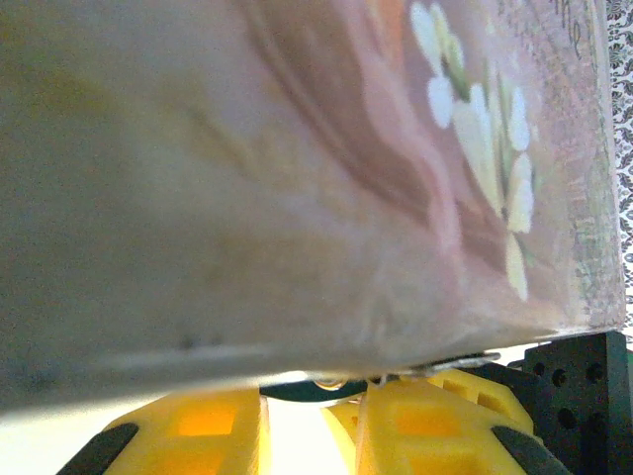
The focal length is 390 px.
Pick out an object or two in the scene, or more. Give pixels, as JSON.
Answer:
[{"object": "tin wall", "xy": [297, 178]}]

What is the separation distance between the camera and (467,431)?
0.205 feet

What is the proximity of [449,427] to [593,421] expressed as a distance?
0.087 metres

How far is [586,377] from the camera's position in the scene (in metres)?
0.129

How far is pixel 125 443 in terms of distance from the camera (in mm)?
59

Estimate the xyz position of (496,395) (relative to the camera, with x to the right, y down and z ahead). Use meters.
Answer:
(0.059, 0.049, 0.122)

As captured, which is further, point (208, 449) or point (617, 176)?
point (617, 176)

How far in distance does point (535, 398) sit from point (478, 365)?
19 millimetres

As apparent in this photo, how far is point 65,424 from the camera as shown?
106 mm

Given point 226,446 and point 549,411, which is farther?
point 549,411

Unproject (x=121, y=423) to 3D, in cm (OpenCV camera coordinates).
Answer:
(-3.2, 3.0, 6.4)

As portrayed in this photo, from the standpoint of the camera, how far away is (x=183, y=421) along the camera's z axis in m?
0.068

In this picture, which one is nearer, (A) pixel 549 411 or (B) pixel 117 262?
(B) pixel 117 262

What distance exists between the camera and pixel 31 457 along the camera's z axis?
100 millimetres

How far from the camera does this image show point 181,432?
0.065 metres

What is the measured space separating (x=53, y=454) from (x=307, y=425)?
10.8cm

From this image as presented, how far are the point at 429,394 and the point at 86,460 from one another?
0.059m

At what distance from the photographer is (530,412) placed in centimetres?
12.0
